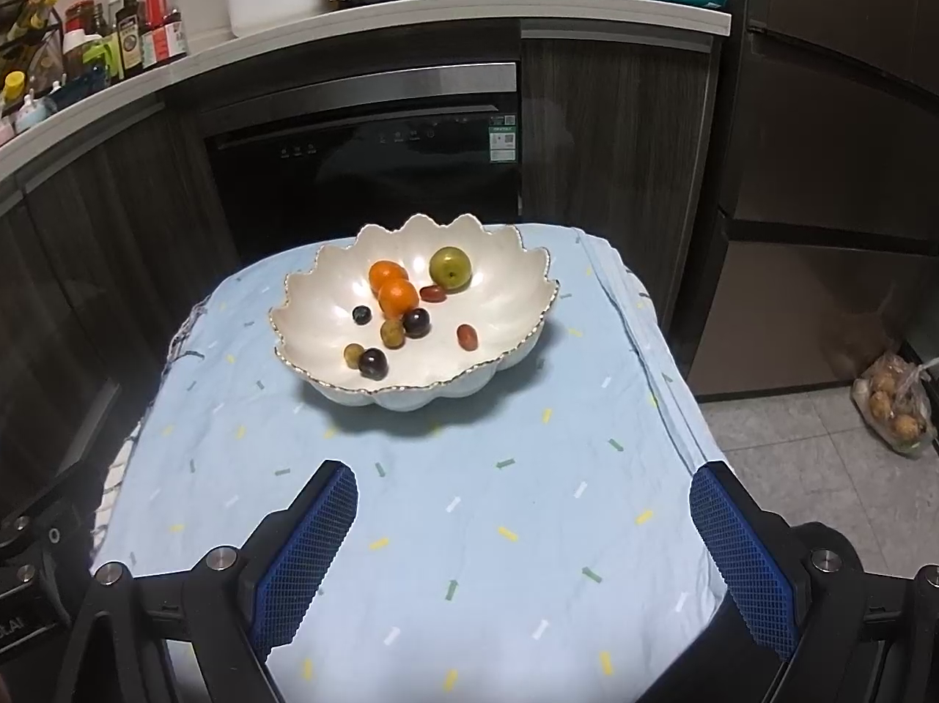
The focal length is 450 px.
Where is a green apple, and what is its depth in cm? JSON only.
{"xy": [451, 268], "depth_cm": 49.0}
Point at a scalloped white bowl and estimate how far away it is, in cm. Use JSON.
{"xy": [517, 277], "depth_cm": 48.4}
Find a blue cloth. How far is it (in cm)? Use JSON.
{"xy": [481, 534], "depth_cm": 30.0}
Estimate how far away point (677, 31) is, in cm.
57.3
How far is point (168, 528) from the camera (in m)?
0.273
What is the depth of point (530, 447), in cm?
35.8
